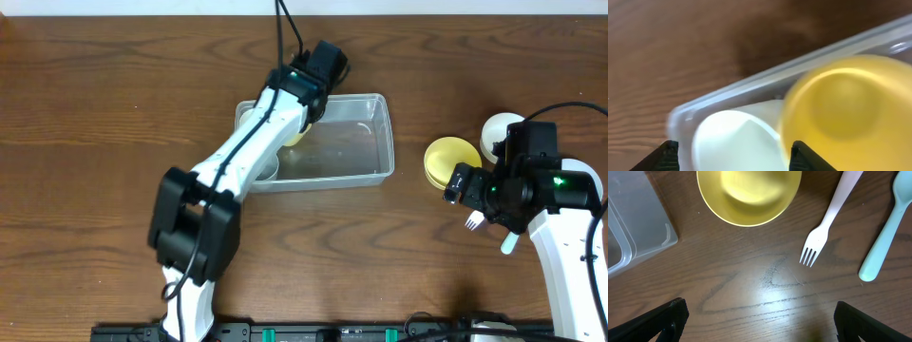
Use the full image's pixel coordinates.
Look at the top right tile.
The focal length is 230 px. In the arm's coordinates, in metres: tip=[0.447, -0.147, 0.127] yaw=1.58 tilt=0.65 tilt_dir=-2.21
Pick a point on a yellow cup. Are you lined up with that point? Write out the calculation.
Yellow cup: at (857, 120)
Going straight down, the gripper lands at: (805, 99)
Offset right in the picture ~ 0.042 m
Offset up in the picture ~ -0.009 m
Picture right, in the arm's axes = (cos(yaw), sin(yaw)) = (cos(1.58), sin(1.58)) = (-0.009, 1.000)
Picture up, in the arm's axes = (-sin(yaw), cos(yaw)) = (-1.000, -0.009)
Move = offset right * picture right + offset up * picture up = 0.042 * (-0.009, 1.000) + (-0.009) * (-1.000, -0.009) = (0.009, 0.042) m
Goal = tip + move = (0.447, -0.147) + (0.009, 0.042) = (0.456, -0.105) m
Length of the move = sqrt(0.009**2 + 0.042**2) = 0.043 m
Lined up (within 0.02 m)? 0.043 >= 0.02, so no
